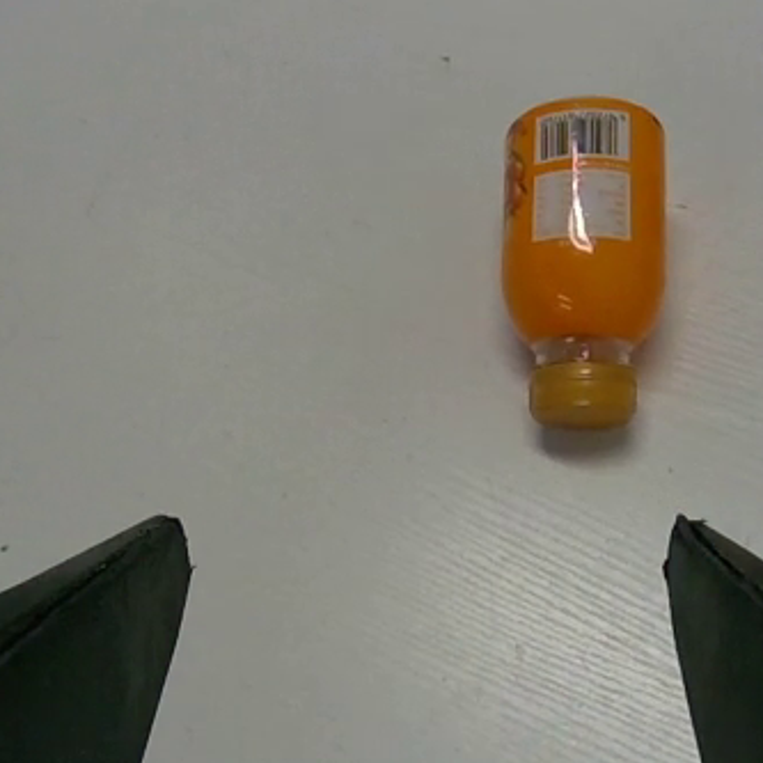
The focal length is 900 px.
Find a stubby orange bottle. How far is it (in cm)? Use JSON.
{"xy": [587, 159], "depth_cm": 32.5}
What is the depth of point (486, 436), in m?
0.364
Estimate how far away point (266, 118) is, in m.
0.461
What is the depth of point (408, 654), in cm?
33.2
